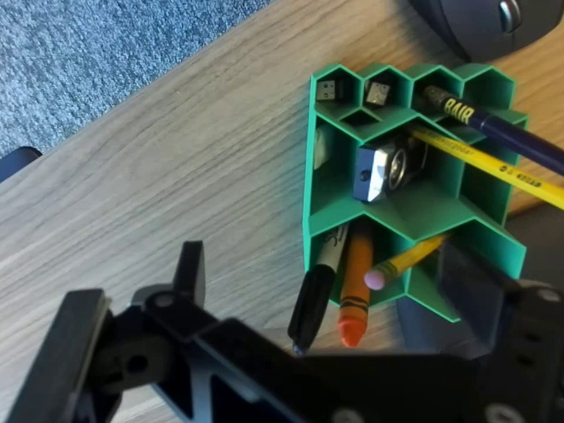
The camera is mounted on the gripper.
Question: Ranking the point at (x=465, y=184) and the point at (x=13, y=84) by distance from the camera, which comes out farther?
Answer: point at (x=13, y=84)

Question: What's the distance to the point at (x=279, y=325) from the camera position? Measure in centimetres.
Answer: 34.7

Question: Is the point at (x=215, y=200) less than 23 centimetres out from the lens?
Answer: No

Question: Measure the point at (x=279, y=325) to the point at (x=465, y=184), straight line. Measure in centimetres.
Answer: 17.5

